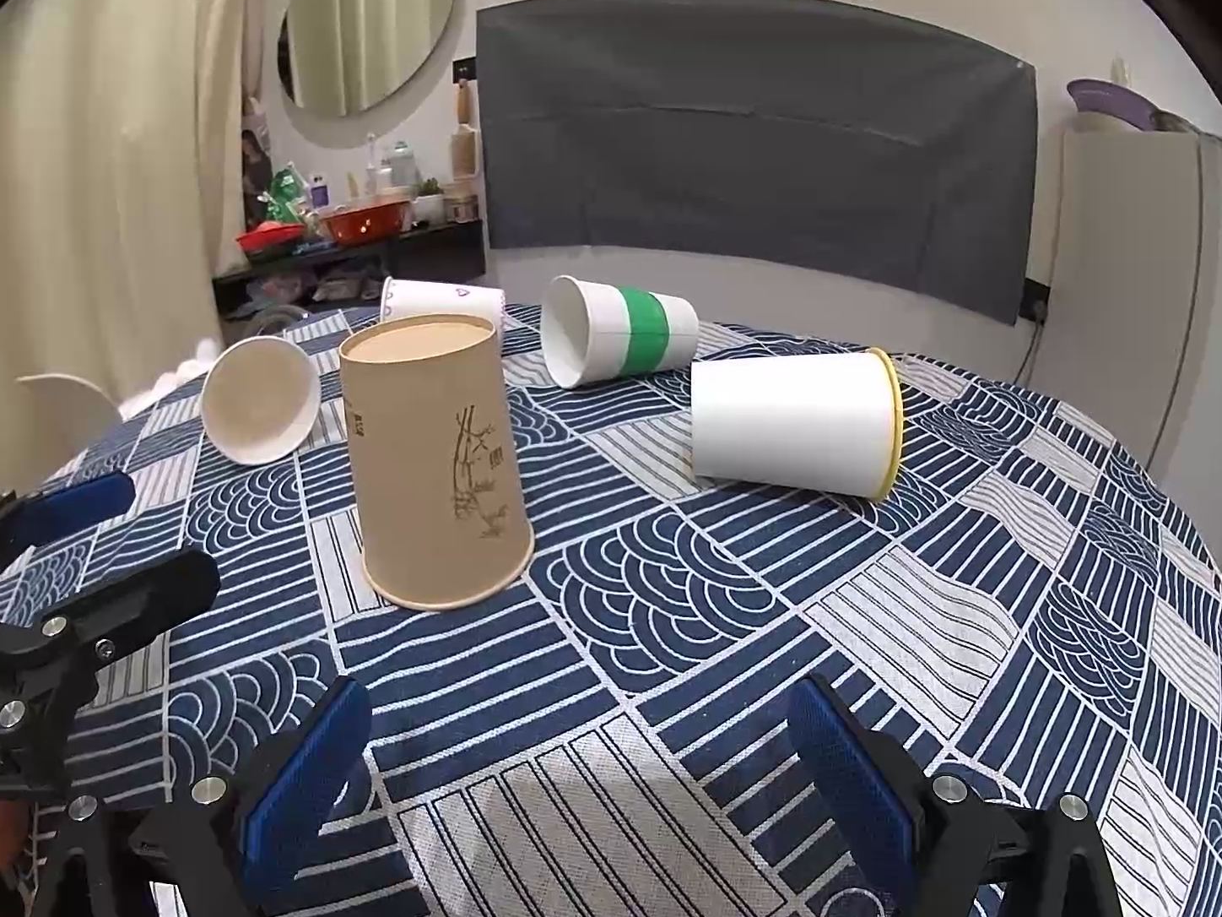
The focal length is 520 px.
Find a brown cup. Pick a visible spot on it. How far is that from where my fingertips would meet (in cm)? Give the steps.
Where the fingertips would meet: at (576, 678), depth: about 12.9 cm
Brown cup: at (445, 523), depth: about 16.1 cm
Forward = object depth - fingertip depth = 16.1 - 12.9 = 3.2 cm
Right of the fingertips: about -4.1 cm
Down from the fingertips: about -4.0 cm
Distance = sqrt(forward^2 + right^2 + down^2) = sqrt(3.2^2 + (-4.1)^2 + (-4.0)^2) = 6.6 cm
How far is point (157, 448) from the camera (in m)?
0.300
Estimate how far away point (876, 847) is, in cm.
6.2
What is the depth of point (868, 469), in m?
0.191
